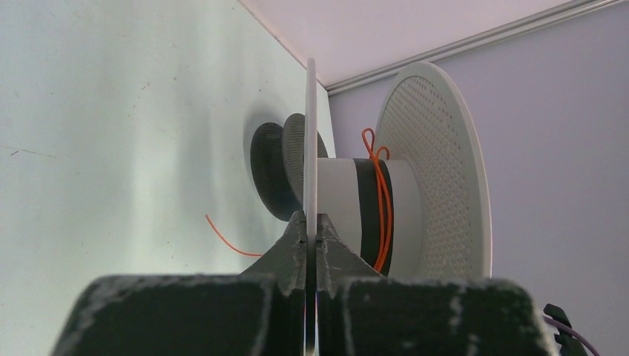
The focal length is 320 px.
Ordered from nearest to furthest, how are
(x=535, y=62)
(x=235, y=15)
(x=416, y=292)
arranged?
(x=416, y=292)
(x=235, y=15)
(x=535, y=62)

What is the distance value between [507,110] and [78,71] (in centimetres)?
89.3

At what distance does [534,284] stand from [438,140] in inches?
30.58

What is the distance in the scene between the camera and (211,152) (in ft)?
1.511

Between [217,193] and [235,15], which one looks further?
[235,15]

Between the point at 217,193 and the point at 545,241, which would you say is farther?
the point at 545,241

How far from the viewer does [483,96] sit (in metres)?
0.853

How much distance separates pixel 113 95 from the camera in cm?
34.0

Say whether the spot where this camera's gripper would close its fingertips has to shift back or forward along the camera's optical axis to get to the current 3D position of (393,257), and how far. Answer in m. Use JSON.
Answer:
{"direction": "forward", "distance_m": 0.024}

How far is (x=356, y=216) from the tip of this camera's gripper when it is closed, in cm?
3.6

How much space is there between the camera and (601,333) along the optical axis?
2.197ft

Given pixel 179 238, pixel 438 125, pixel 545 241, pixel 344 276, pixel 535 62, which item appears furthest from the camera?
pixel 535 62

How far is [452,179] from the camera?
0.467 feet

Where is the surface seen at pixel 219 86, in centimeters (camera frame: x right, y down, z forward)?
(-15.6, -14.8, 51.2)

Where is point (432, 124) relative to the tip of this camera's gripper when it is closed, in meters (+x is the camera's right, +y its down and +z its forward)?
(0.061, -0.046, 0.013)

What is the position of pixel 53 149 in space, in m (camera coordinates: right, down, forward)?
(-0.231, -0.025, 0.278)

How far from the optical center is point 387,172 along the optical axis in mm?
195

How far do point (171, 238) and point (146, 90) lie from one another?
0.180m

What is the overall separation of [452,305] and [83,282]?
0.338m

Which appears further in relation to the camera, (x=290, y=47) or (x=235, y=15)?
(x=290, y=47)

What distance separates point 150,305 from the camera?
0.032 m

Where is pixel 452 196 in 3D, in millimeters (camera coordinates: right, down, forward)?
(60, 8, 142)

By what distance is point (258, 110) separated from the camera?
604 millimetres

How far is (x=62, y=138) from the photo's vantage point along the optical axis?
286 mm

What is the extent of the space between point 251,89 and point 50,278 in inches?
17.03

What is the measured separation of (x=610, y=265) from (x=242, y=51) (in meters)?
0.886

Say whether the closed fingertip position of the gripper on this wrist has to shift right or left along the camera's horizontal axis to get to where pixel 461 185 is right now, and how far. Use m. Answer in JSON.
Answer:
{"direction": "right", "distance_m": 0.063}
